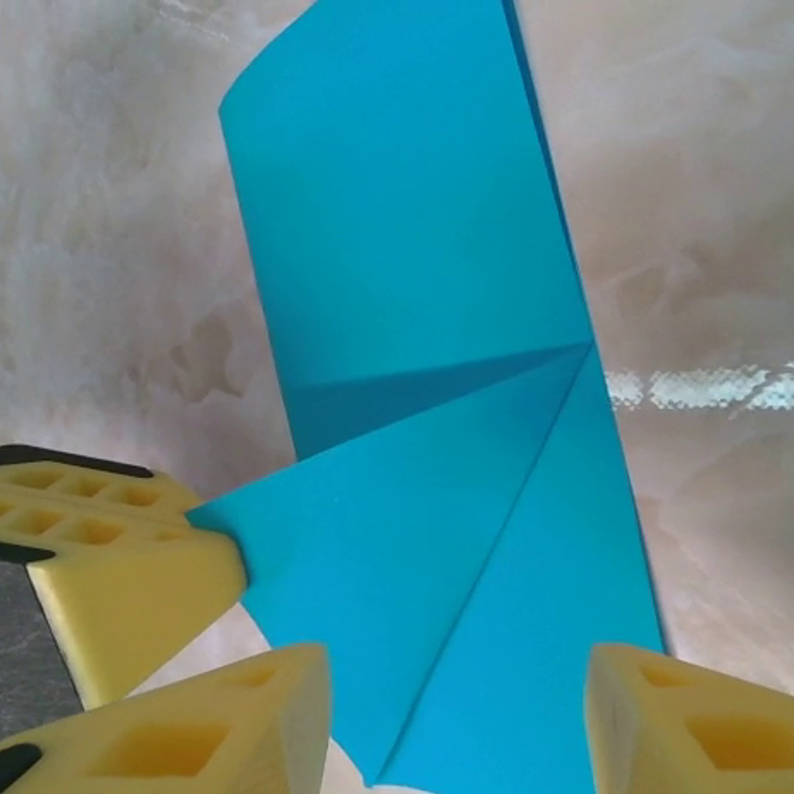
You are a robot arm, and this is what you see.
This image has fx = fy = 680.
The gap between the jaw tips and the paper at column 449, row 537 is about 5.7 cm.
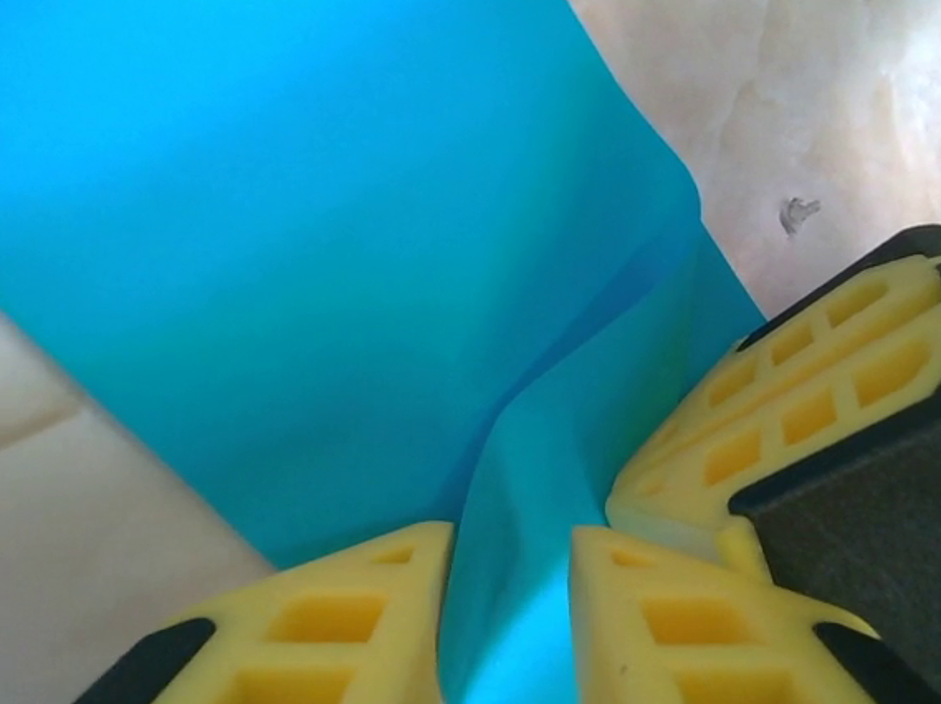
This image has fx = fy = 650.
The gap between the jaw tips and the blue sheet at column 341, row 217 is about 5.4 cm.
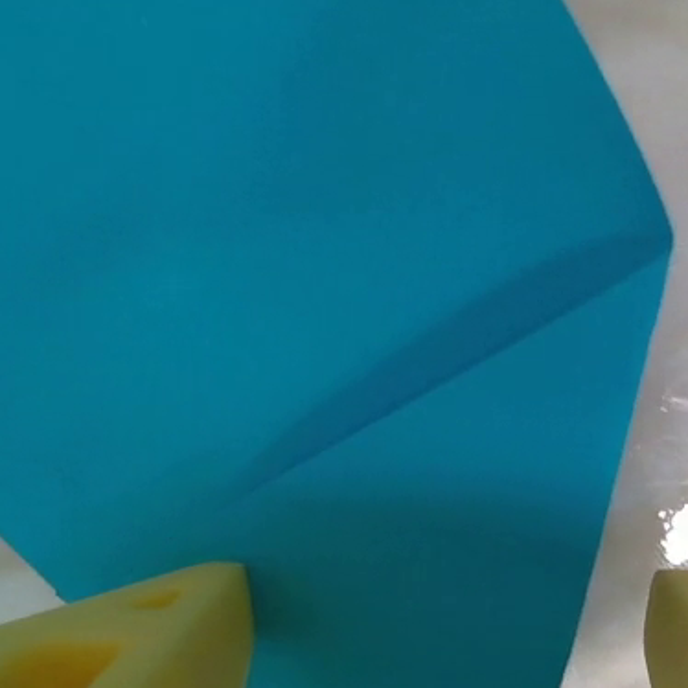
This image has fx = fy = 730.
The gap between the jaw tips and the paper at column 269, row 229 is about 6.2 cm.
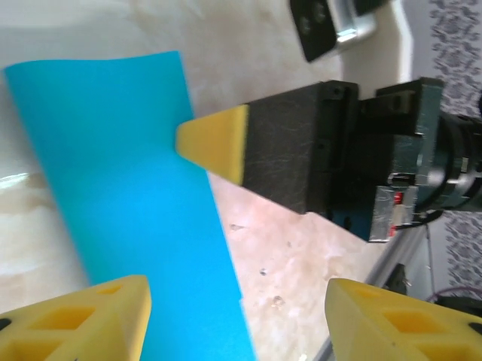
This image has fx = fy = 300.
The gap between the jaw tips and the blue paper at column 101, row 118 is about 12.0 cm.
